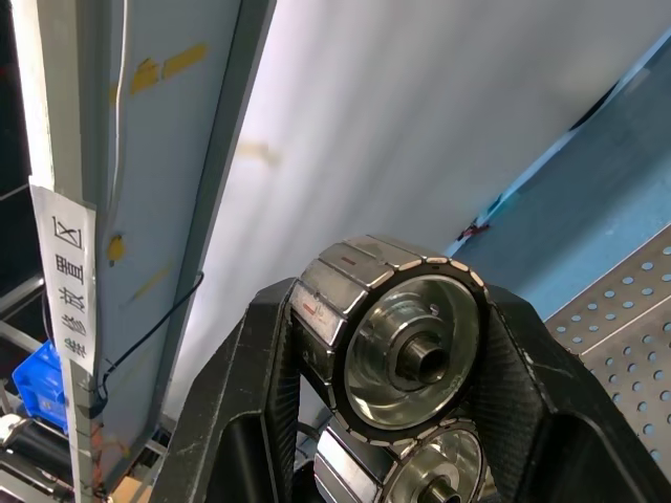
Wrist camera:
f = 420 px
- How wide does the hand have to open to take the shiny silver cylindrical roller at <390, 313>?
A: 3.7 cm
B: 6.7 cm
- A
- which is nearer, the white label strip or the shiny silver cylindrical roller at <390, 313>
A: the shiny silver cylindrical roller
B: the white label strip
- A
